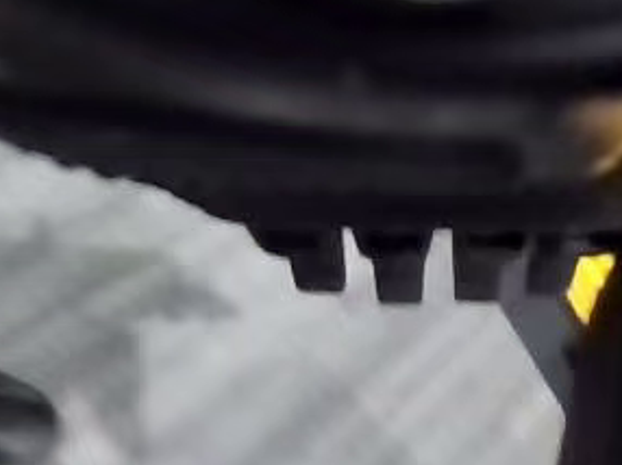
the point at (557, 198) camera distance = 0.064 metres.
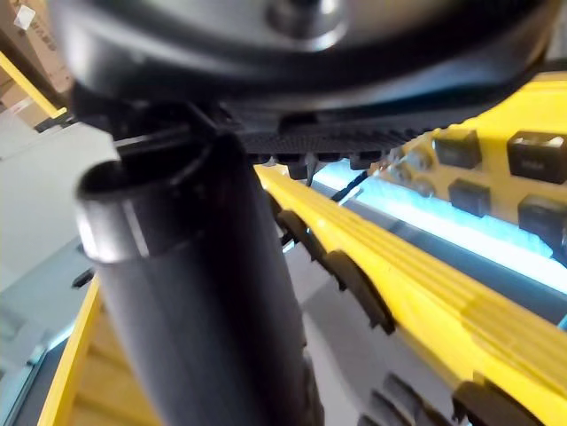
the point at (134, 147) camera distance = 0.049 metres.
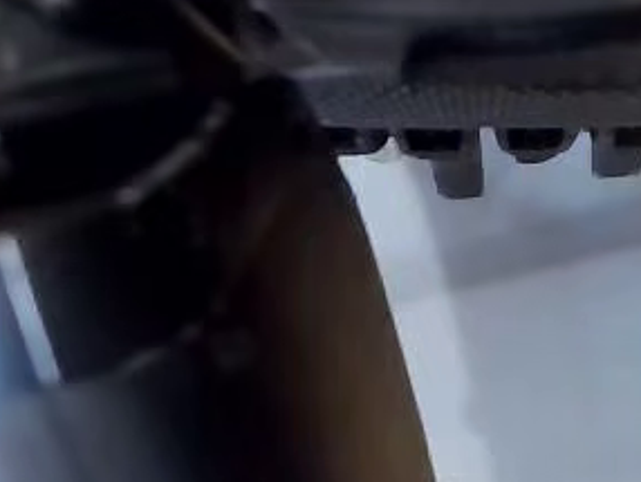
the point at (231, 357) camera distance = 0.051 metres.
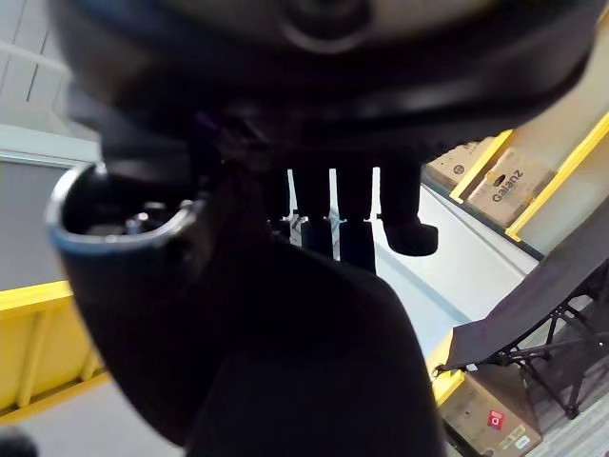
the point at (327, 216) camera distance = 0.141 metres.
